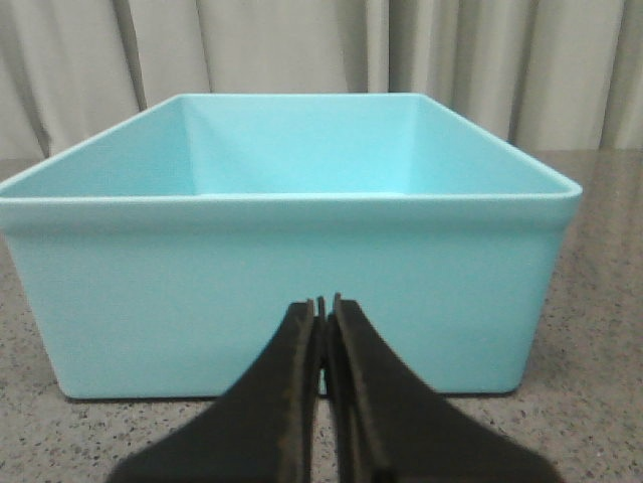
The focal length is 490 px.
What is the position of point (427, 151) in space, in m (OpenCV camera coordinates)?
(0.092, -0.059, 0.429)

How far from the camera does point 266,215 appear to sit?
0.19 m

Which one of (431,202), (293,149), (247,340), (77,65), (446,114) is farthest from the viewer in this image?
(77,65)

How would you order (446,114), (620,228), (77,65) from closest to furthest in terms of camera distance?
(446,114) < (620,228) < (77,65)

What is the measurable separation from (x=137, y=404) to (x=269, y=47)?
507 millimetres

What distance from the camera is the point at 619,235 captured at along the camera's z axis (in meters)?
0.41

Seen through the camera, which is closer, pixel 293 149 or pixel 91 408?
pixel 91 408

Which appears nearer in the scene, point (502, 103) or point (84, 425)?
point (84, 425)

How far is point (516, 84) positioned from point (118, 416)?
650 millimetres

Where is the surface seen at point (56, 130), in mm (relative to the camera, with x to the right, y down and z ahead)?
(-353, -118, 661)

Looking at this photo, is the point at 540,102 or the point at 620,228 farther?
the point at 540,102

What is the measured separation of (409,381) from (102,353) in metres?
0.18

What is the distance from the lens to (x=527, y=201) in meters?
0.19

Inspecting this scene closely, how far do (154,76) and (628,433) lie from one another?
0.60 m

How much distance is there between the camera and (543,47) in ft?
2.19

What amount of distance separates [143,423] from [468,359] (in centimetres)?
14.8

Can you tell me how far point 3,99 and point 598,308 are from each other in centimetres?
69.9

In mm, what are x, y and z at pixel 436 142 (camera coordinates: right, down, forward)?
(93, -62, 403)

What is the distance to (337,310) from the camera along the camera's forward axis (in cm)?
11.6

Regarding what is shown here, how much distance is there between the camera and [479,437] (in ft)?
0.21

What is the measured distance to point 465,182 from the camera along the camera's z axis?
0.33 meters

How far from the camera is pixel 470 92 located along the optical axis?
69.1 cm

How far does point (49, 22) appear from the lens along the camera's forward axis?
0.61 meters
